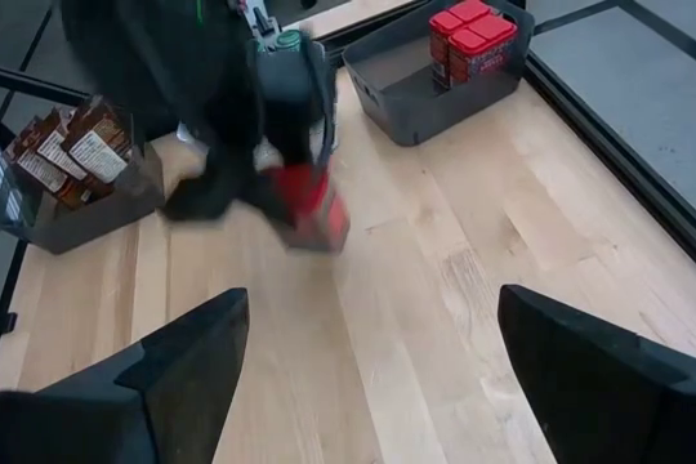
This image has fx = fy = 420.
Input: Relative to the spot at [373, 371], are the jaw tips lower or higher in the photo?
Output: higher
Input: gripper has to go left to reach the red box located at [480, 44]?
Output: no
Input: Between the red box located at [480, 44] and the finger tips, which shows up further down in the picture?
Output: the finger tips
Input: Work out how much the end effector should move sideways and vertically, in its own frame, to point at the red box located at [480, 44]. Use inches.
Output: right: 6.1, then up: 3.5
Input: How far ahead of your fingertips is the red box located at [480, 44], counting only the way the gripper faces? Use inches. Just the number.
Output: 15.9
